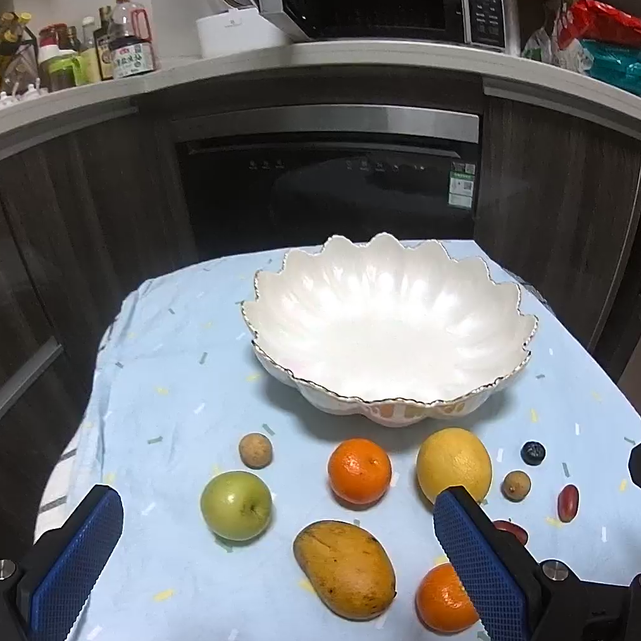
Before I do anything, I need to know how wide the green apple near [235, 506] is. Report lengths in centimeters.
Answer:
4.8 cm
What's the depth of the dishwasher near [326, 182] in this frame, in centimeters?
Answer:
64.5 cm
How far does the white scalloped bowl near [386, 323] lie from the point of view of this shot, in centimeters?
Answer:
42.0 cm
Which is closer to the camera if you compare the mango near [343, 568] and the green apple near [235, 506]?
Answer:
The mango
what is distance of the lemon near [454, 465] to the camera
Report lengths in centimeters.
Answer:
23.2 cm
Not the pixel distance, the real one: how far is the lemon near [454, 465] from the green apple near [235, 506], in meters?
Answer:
0.145 m
